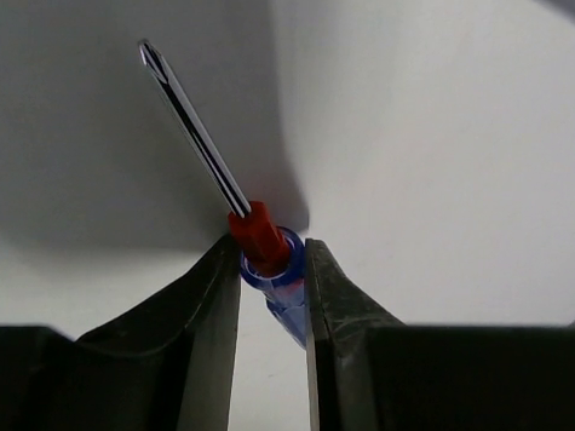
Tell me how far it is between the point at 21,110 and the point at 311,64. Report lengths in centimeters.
The distance is about 6.0 centimetres.
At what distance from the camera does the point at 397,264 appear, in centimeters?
19.7 centimetres, roughly.
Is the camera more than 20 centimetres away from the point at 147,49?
No
